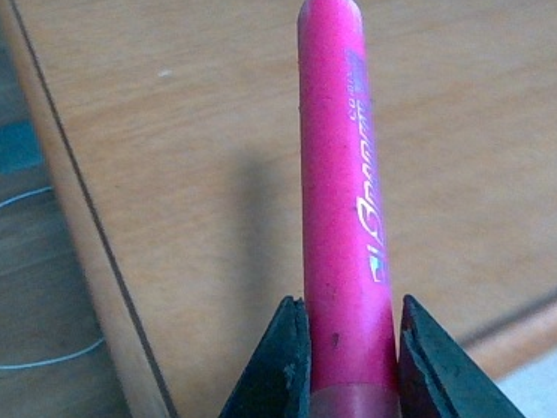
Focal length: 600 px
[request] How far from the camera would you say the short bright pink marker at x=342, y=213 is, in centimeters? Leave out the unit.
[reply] 11.0
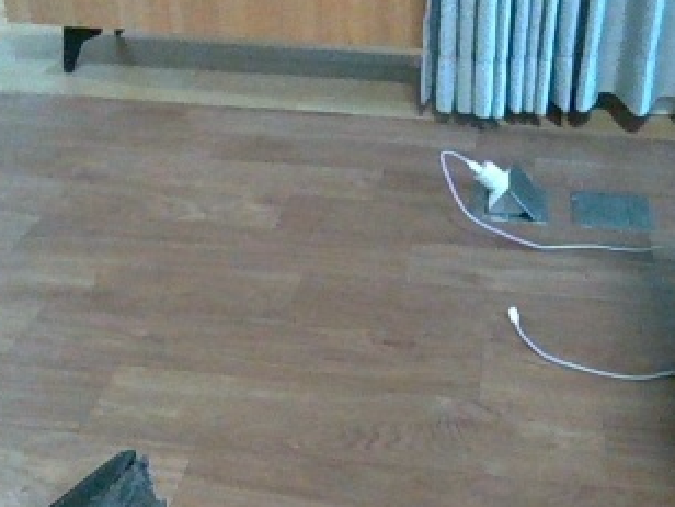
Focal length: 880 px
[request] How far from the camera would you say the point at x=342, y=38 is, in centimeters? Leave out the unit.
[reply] 169.7
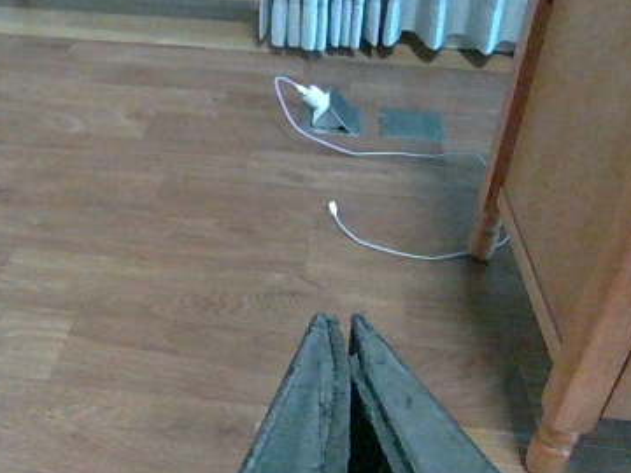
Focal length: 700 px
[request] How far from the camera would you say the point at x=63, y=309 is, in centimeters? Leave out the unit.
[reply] 87.6
